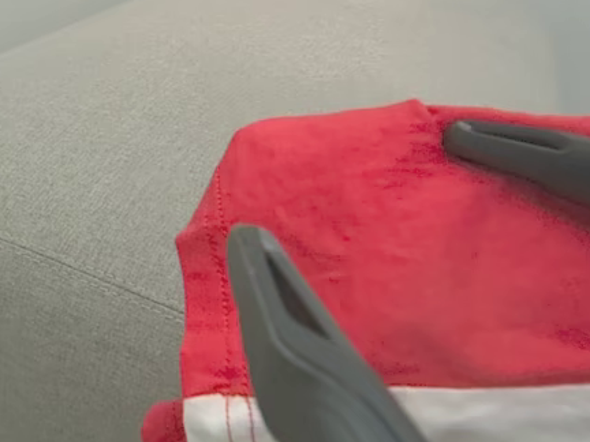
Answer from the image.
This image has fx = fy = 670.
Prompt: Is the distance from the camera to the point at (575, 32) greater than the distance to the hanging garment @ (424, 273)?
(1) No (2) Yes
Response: 2

